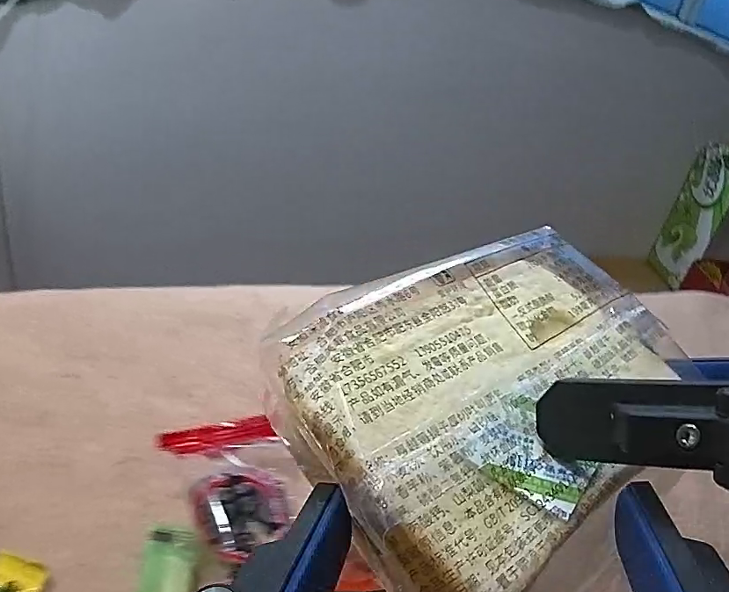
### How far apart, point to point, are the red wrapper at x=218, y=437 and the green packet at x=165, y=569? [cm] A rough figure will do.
~5 cm

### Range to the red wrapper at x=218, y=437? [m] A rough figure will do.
~0.20 m

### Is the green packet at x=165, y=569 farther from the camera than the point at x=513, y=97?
no

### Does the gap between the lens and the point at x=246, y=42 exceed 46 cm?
yes

